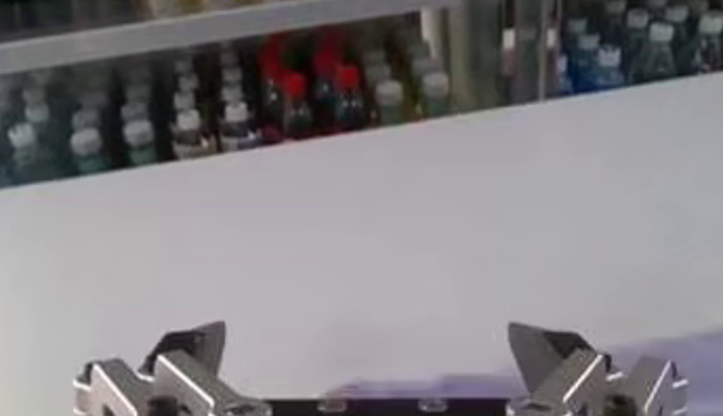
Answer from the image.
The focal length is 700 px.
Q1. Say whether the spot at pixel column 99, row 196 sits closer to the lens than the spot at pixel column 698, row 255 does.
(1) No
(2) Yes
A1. 1

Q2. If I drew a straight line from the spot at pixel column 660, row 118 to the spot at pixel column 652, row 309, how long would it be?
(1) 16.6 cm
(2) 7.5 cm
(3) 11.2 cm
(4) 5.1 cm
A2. 1

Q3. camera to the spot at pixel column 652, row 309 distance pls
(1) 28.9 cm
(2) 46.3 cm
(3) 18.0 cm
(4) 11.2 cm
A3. 1

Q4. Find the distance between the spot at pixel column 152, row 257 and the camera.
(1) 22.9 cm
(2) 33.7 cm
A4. 2

